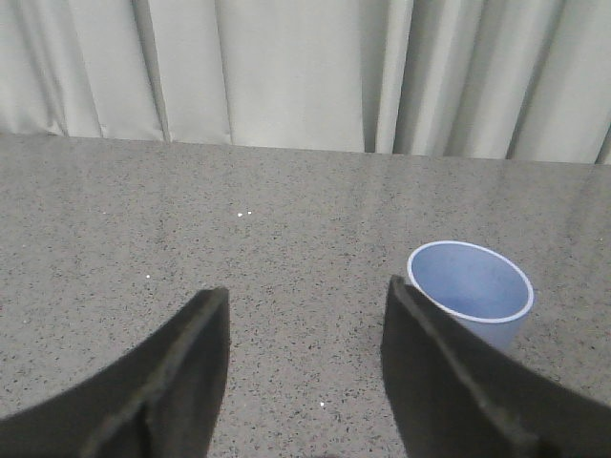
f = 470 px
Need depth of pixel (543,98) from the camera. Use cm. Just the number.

68.9

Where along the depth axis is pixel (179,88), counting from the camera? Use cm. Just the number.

62.7

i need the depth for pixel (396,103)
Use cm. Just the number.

66.9

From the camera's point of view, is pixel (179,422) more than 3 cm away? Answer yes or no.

yes

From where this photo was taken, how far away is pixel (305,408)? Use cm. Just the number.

33.6

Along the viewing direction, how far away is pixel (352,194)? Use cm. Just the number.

58.9

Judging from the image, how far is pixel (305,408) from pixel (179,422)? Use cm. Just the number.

27.8

